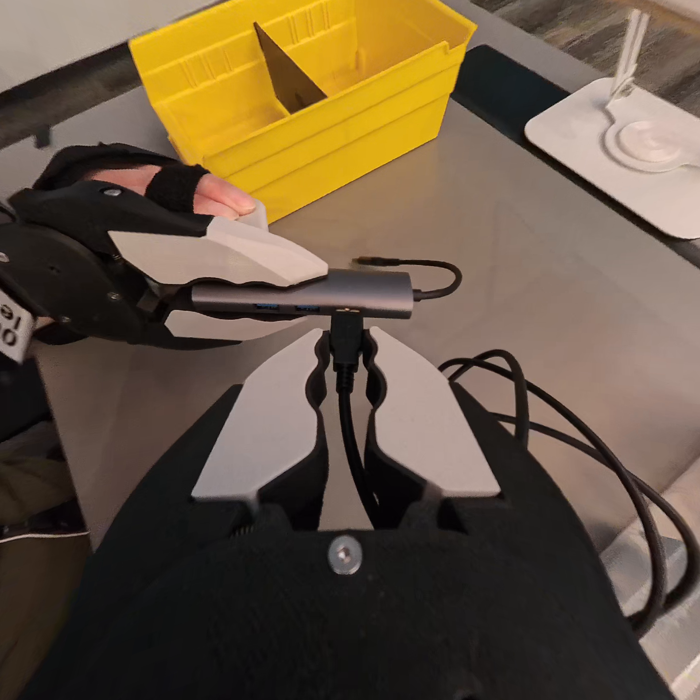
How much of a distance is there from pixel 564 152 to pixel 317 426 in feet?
1.448

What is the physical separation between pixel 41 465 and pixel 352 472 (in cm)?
41.1

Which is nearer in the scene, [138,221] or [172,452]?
[172,452]

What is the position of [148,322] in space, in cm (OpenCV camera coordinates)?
(-11.4, -1.5, 16.6)

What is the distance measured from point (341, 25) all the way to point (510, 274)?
1.290 feet

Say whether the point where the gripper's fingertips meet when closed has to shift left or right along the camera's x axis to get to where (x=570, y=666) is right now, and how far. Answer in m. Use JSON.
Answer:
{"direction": "right", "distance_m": 0.030}

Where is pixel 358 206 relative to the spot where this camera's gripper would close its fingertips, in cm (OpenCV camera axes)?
(1.1, -15.8, 19.3)

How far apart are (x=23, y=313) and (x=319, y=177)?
27.2cm

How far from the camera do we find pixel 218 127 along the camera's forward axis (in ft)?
1.284

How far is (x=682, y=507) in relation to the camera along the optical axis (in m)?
0.213

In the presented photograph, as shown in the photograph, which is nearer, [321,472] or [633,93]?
[321,472]

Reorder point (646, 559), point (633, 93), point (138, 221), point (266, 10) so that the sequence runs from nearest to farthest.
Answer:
point (138, 221) → point (646, 559) → point (266, 10) → point (633, 93)

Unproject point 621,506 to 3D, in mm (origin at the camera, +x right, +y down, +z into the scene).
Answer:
(203, 117, 220)

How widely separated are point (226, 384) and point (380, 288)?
191 mm

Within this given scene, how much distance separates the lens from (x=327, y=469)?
9.2 centimetres

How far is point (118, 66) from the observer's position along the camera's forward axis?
1801 millimetres

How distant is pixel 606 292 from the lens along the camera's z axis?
0.280 metres

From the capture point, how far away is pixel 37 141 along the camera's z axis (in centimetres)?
41.6

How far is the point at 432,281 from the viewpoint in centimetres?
29.7

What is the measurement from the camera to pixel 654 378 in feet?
0.820

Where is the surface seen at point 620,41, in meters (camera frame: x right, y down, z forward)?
(1.449, -1.656, 1.574)

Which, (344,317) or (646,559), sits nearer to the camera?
(344,317)

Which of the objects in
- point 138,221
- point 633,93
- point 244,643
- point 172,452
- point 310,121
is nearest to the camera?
point 244,643

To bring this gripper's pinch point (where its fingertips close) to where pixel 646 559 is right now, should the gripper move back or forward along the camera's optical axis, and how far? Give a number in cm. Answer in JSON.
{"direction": "forward", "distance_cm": 5.1}

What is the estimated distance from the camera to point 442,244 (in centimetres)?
31.2

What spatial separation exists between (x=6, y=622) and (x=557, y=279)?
0.545m

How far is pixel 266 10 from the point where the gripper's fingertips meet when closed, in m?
0.435
